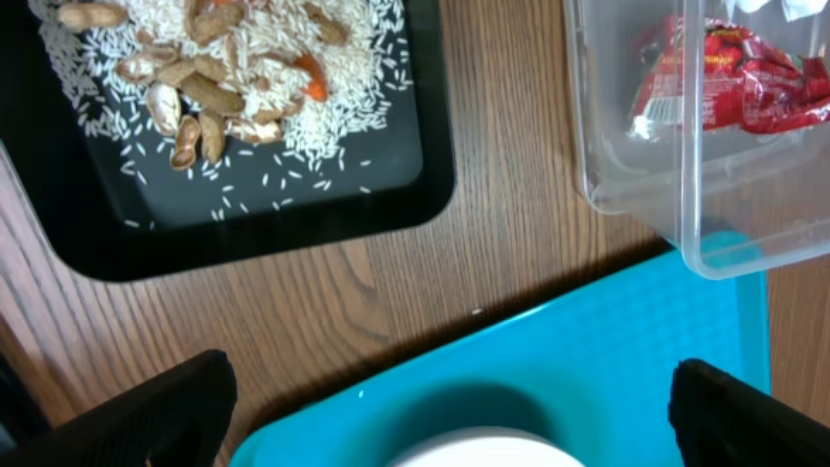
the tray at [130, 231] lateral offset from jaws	0.17 metres to the left
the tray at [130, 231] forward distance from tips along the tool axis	0.14 metres
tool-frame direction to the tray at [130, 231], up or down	down
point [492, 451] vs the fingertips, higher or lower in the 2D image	lower
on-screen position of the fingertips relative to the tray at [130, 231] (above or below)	below
